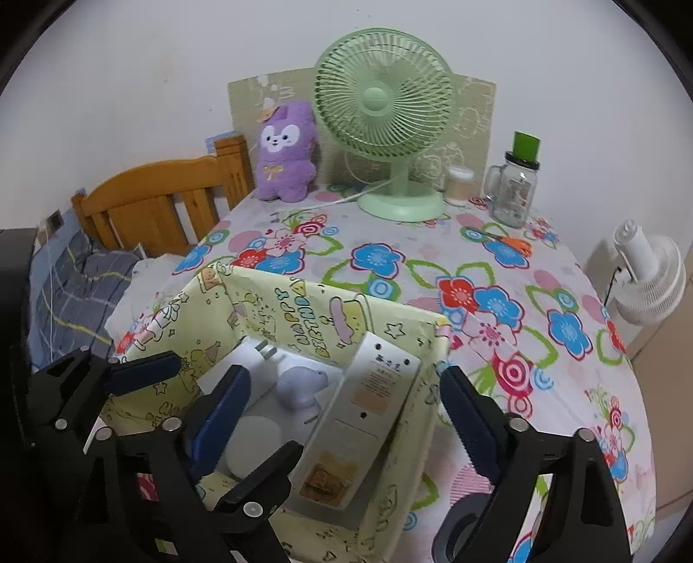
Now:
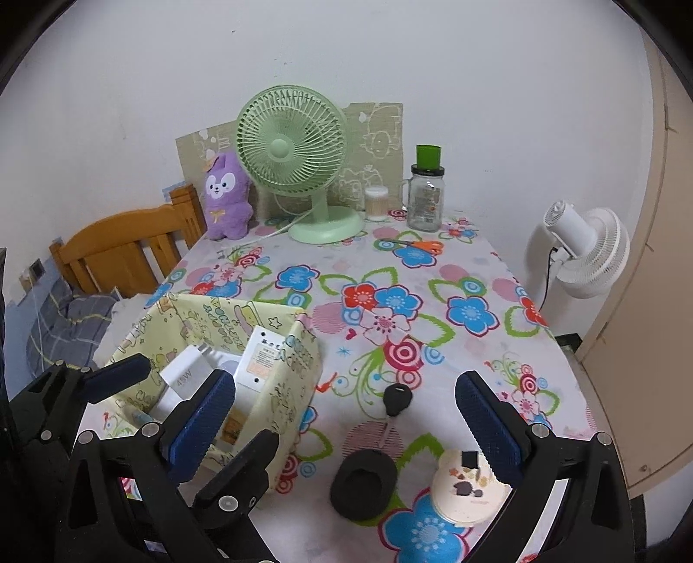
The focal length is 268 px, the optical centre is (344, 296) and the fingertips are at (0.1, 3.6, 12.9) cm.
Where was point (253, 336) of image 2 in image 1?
[362, 348]
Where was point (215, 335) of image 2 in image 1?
[283, 330]
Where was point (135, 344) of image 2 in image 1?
[162, 336]
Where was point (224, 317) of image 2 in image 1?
[308, 310]
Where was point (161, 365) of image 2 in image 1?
[198, 365]
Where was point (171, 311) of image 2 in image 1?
[218, 289]
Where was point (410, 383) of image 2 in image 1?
[522, 412]
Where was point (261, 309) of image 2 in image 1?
[377, 308]
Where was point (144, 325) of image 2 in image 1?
[176, 309]
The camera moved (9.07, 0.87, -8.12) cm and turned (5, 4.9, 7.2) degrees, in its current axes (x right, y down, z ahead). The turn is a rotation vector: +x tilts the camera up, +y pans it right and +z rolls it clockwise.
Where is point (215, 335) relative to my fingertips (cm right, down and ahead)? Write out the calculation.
Match in image 1: (283, 330)
Lens distortion: too large to triangulate
Estimated depth ~ 29.4 cm
Right of the camera ~ -15.6 cm
Down from the camera ~ 4.7 cm
Offset = (right, down, depth) - fingertips = (-15.6, 4.7, 29.4) - (0.1, 3.6, 12.9) = (-15.7, 1.1, 16.5) cm
Would closing now pinch that exact spot? no
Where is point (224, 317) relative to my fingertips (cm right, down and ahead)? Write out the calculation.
Match in image 1: (308, 310)
Lens distortion: too large to triangulate
Estimated depth ~ 27.3 cm
Right of the camera ~ -13.2 cm
Down from the camera ~ 2.3 cm
Offset = (right, down, depth) - fingertips = (-13.2, 2.3, 27.3) - (0.1, 3.6, 12.9) = (-13.3, -1.3, 14.4) cm
Would closing now pinch that exact spot? no
